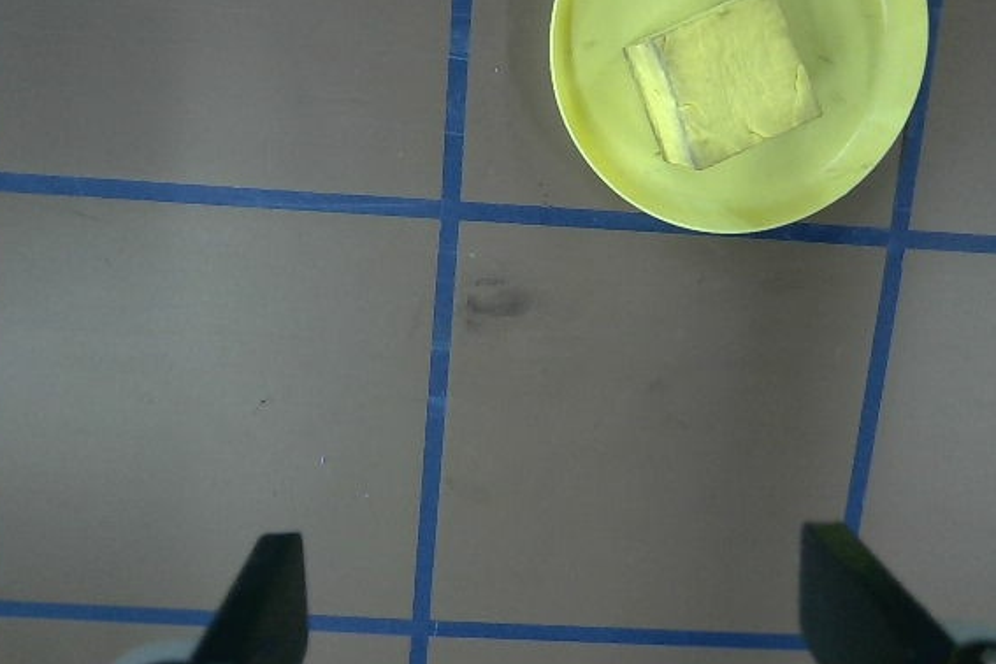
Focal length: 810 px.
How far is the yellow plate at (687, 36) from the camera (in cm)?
40.1
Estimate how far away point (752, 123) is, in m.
0.359
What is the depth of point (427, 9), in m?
0.405
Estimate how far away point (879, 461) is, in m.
0.457
